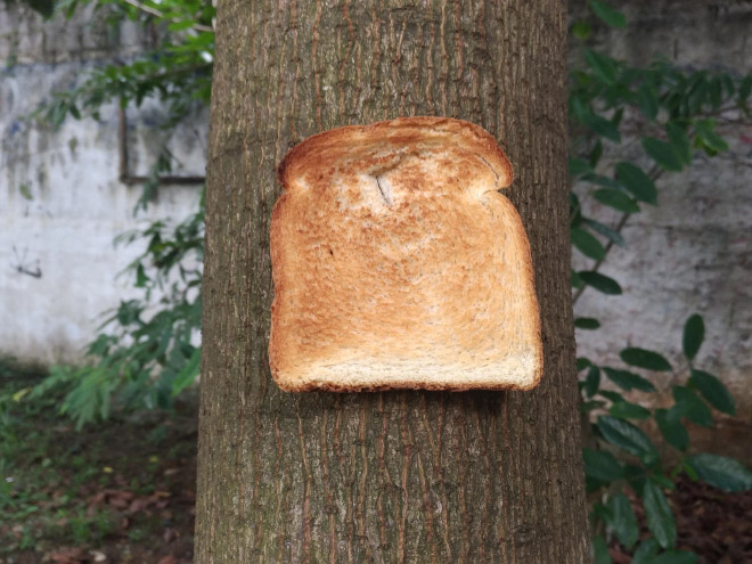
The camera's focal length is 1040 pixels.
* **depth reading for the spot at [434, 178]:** 0.57 m.
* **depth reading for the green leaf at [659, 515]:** 0.81 m.
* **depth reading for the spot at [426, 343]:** 0.56 m.
